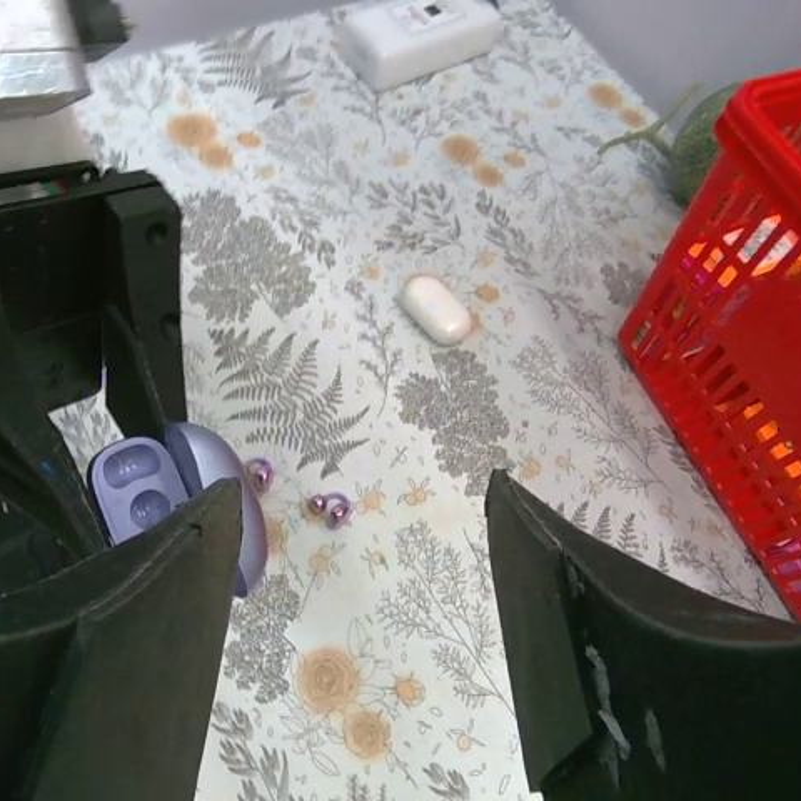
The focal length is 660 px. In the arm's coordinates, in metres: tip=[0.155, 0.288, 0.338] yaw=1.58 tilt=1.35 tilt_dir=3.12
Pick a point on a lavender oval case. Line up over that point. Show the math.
Lavender oval case: at (134, 479)
Going straight down, the gripper lands at: (312, 657)
Offset right in the image: about -0.069 m
Offset up in the image: about 0.027 m
Image right, in the arm's axes = (cos(yaw), sin(yaw)) = (cos(1.58), sin(1.58)) = (-0.009, 1.000)
Image up, in the arm's axes = (-sin(yaw), cos(yaw)) = (-1.000, -0.009)
Move = offset right * image right + offset up * image up = -0.069 * (-0.009, 1.000) + 0.027 * (-1.000, -0.009) = (-0.026, -0.069) m
Target = tip + move = (0.155, 0.288) + (-0.026, -0.069) = (0.129, 0.219) m
Distance to move = sqrt((-0.026)^2 + (-0.069)^2) = 0.074 m
Lined up to begin with (within 0.02 m)? 0.074 >= 0.02, so no
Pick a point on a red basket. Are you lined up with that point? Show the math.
Red basket: at (761, 337)
Going straight down, the gripper lands at: (312, 657)
Offset right in the image: about 0.275 m
Offset up in the image: about 0.179 m
Image right, in the arm's axes = (cos(yaw), sin(yaw)) = (cos(1.58), sin(1.58)) = (-0.009, 1.000)
Image up, in the arm's axes = (-sin(yaw), cos(yaw)) = (-1.000, -0.009)
Move = offset right * image right + offset up * image up = 0.275 * (-0.009, 1.000) + 0.179 * (-1.000, -0.009) = (-0.181, 0.273) m
Target = tip + move = (0.155, 0.288) + (-0.181, 0.273) = (-0.026, 0.561) m
Distance to move = sqrt((-0.181)^2 + 0.273^2) = 0.328 m
Lined up (within 0.02 m)? 0.328 >= 0.02, so no
